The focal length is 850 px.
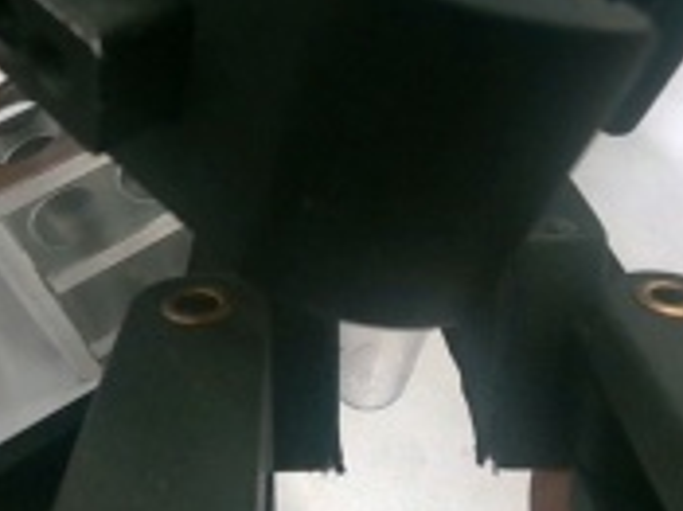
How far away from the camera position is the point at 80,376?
0.740ft

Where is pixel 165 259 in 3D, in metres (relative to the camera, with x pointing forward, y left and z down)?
(0.222, 0.046, 0.001)

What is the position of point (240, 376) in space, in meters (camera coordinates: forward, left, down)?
(0.080, 0.010, 0.011)

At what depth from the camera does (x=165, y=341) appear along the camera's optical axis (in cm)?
8.6

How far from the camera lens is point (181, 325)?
0.09 m

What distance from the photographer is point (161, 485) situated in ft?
0.22

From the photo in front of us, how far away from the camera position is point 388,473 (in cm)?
20.2

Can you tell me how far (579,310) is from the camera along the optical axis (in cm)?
9.4

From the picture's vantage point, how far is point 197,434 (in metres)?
0.07

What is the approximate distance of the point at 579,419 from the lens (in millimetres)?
97

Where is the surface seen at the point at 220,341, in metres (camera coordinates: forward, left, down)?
(0.086, 0.012, 0.008)

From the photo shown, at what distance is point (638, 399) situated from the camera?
80 mm
